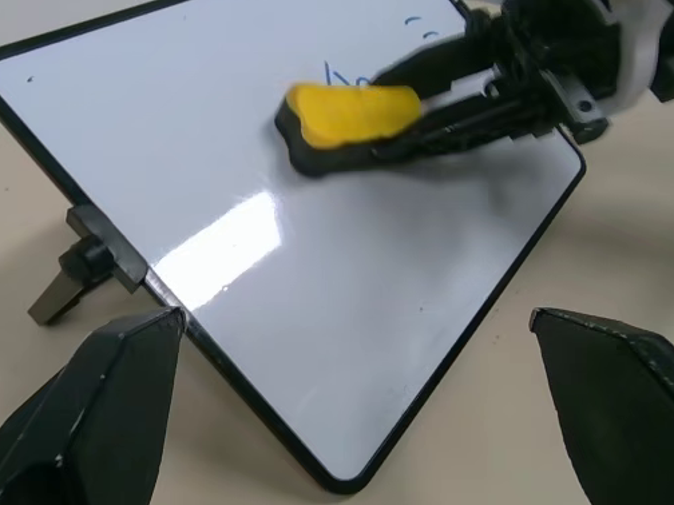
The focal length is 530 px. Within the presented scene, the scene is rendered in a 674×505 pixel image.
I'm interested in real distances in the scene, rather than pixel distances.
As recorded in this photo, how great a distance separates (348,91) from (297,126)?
3.4cm

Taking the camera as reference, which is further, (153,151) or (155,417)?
(153,151)

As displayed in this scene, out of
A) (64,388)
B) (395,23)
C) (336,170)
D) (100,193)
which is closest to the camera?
(64,388)

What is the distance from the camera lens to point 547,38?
21.9 cm

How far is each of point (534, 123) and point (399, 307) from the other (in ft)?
0.337

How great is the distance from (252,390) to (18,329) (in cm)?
12.9

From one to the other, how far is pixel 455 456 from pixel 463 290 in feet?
0.240

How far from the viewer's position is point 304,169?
0.207m

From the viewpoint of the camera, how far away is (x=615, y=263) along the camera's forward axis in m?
0.262

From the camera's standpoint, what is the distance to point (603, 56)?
218mm

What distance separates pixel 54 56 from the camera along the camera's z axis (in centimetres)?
17.2

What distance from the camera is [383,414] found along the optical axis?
7.27 inches

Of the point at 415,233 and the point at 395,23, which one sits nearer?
the point at 415,233

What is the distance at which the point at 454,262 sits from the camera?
0.233 meters

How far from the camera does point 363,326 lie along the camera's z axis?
0.195 meters

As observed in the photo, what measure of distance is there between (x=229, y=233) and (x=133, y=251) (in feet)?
0.113

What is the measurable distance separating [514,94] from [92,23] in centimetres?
16.6

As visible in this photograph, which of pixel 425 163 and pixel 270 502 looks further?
pixel 425 163

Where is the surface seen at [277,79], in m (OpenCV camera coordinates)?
(-0.025, -0.071, 0.219)

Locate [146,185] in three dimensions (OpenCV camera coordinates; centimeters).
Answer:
(-6.3, -2.2, 17.2)

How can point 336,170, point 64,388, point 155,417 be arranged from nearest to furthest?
point 64,388 < point 155,417 < point 336,170

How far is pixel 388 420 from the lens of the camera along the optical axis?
18.5 cm

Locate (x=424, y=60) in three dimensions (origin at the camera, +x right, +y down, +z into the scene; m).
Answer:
(0.039, -0.087, 0.244)
